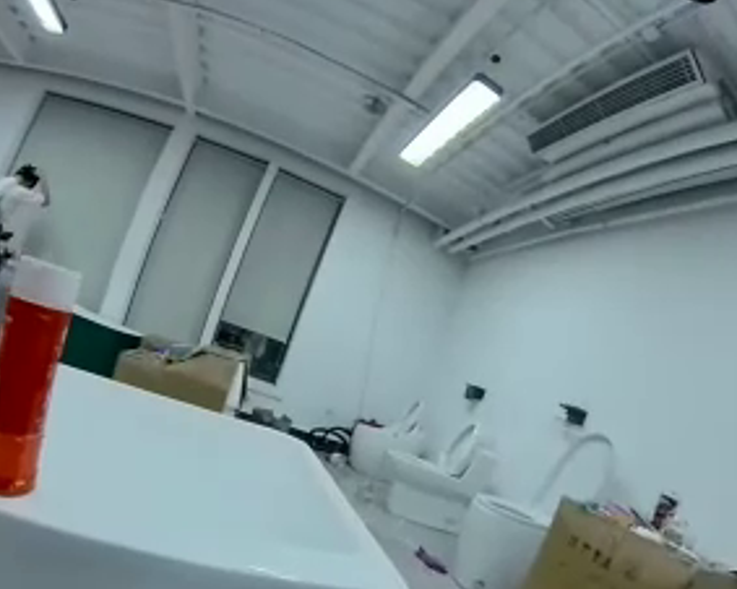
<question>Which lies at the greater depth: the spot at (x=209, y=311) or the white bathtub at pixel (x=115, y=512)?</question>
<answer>The spot at (x=209, y=311)</answer>
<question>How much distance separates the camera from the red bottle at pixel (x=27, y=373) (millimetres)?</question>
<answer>About 288 mm</answer>
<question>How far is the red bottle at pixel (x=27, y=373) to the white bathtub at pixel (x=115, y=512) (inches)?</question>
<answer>About 6.4 in</answer>
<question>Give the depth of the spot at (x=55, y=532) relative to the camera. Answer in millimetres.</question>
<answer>About 255 mm</answer>
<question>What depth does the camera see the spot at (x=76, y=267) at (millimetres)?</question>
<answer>About 3645 mm</answer>
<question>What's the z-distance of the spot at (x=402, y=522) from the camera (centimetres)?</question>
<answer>About 231.9 cm</answer>
